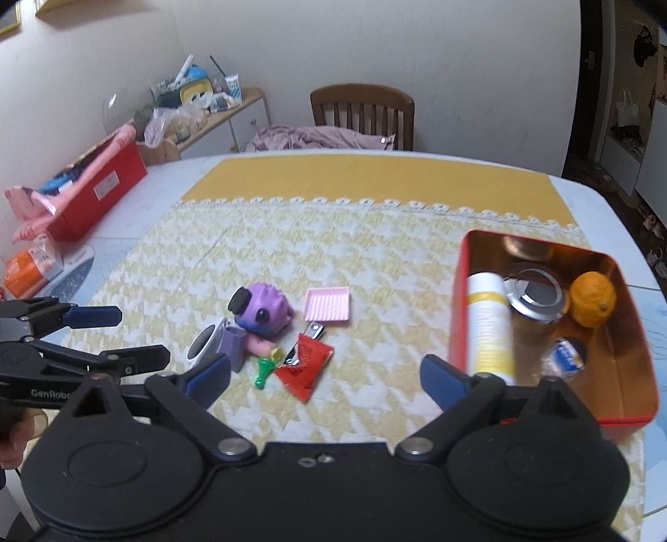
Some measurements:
1. Estimate how far from the lens the white bottle at 488,321 is. (in cm)
21.0 cm
2. Which would the camera see as farther away: the pink tray at 327,304 or the red box at 95,192?
The red box
3. How far do you reckon the pink tray at 327,304 is from the red box at 95,192? (in cm)
62.6 cm
4. Range to the purple toy at 262,309? (in cm)
25.7 cm
5. depth from camera for the silver lid at 534,292
(in cm)
24.6 cm
6. Pick the nearer of the red packet at 306,363 and pixel 435,273.
The red packet at 306,363
